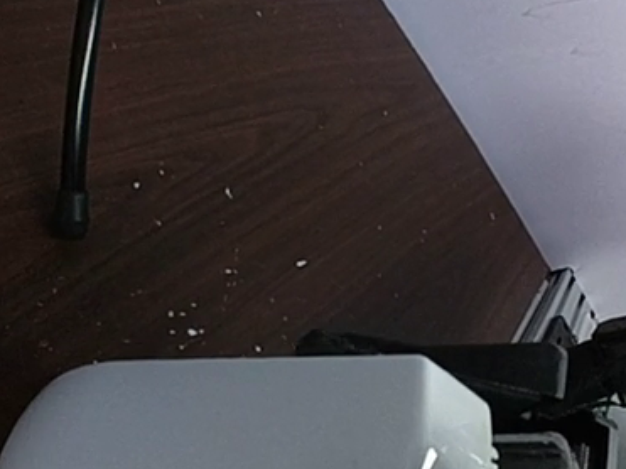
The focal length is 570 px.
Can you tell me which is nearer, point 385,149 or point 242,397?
point 242,397

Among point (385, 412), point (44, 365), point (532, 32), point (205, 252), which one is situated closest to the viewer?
point (385, 412)

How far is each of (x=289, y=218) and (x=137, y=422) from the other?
24.6 centimetres

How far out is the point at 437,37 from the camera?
0.70 m

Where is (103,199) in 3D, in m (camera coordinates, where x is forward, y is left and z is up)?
(0.306, 0.118, 0.019)

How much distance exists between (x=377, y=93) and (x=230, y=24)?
17.7 centimetres

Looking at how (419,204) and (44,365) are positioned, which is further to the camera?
(419,204)

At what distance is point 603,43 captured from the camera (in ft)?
1.92

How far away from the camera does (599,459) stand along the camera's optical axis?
154mm

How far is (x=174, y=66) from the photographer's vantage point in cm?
38.2

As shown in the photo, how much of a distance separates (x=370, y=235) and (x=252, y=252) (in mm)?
122

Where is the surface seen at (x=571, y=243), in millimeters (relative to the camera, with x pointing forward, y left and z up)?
(693, -338, -13)

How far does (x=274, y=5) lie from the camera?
496 mm

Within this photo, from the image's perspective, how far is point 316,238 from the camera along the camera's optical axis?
40.9cm

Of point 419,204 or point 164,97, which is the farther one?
point 419,204

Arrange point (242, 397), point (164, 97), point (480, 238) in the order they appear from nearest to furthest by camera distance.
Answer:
point (242, 397)
point (164, 97)
point (480, 238)

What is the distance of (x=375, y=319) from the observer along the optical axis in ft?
1.35

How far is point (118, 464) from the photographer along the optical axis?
15.8 cm

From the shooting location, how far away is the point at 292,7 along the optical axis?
51.5cm

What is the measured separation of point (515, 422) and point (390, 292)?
10.68 inches

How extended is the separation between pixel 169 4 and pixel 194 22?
0.082 feet

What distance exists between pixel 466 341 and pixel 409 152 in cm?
19.1

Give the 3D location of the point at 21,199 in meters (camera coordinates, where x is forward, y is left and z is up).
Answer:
(0.270, 0.153, 0.017)
